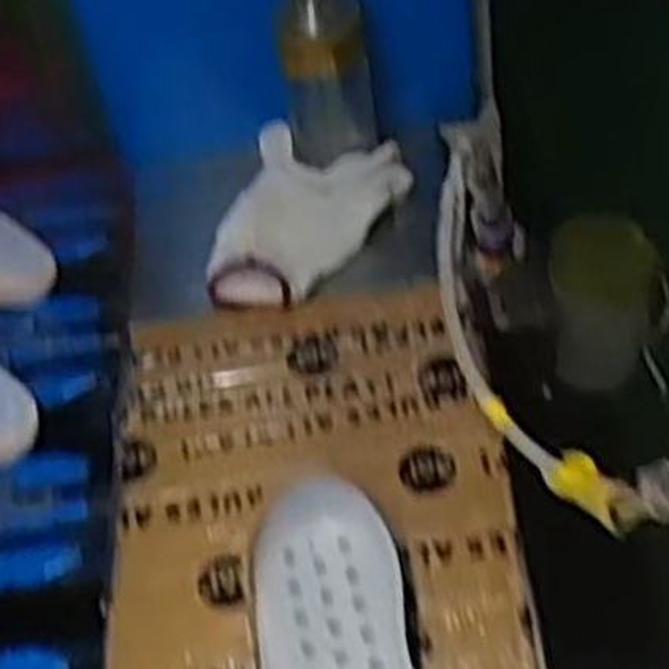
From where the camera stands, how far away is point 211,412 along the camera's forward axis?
0.78 m

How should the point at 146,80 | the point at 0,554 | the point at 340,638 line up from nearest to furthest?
the point at 340,638
the point at 0,554
the point at 146,80

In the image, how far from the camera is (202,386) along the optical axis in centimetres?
79.0

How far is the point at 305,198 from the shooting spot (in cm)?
84.4

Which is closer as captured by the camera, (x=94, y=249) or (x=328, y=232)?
(x=328, y=232)

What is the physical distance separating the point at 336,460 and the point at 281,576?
0.299 feet

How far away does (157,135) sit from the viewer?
105.7 cm

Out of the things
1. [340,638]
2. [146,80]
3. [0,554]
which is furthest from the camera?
[146,80]

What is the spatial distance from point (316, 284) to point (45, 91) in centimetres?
34.7

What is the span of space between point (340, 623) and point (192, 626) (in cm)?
8.5

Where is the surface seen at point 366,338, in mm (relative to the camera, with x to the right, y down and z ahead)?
(21, 2, 808)

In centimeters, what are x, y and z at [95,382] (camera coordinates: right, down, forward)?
(-16.1, 3.2, 85.0)

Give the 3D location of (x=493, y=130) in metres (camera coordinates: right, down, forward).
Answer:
(0.120, -0.153, 0.932)

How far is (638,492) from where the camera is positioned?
1.534 feet

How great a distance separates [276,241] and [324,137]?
0.12 metres

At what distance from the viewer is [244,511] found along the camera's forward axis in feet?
2.42

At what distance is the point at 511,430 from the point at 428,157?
14.18 inches

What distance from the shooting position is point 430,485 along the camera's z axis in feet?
2.42

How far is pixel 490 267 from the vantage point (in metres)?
0.83

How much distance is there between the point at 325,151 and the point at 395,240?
0.11 metres

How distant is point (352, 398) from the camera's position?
77.9cm

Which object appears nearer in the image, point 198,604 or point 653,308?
point 198,604

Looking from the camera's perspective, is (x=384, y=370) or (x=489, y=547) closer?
(x=489, y=547)
